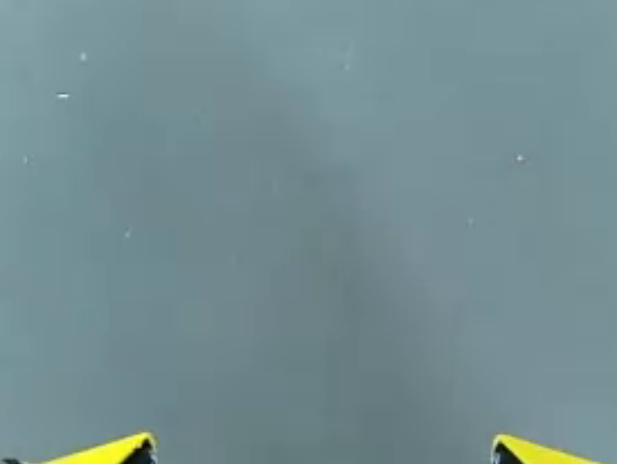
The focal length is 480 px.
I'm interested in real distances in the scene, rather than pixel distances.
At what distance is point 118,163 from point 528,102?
11.13 inches

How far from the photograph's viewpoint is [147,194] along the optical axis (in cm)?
28.8

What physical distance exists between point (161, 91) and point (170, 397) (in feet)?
0.657

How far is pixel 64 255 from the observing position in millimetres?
282

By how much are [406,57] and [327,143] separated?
8.6cm

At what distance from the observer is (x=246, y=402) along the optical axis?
0.261m

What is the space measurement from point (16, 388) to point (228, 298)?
0.164 meters

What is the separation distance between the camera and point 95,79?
308 mm

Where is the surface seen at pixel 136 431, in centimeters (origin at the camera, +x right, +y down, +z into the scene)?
(-10.6, 12.0, 25.7)

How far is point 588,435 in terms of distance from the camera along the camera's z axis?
25.0cm

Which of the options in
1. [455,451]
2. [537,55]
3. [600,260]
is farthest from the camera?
[537,55]

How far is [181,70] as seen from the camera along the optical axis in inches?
12.10

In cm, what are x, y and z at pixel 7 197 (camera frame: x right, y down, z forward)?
(-21.7, -2.8, 29.2)

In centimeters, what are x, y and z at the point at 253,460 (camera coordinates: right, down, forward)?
(-3.3, 13.3, 25.3)

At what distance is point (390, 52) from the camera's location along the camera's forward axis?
12.11 inches

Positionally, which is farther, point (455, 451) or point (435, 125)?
point (435, 125)

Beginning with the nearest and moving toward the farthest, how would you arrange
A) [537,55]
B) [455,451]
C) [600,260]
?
[455,451]
[600,260]
[537,55]

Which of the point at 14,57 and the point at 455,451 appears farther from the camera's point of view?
the point at 14,57

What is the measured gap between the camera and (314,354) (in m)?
0.266

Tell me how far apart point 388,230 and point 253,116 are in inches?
4.45

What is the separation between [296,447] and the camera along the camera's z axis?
254 millimetres

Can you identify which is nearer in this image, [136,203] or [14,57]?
[136,203]

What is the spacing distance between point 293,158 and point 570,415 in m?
0.243
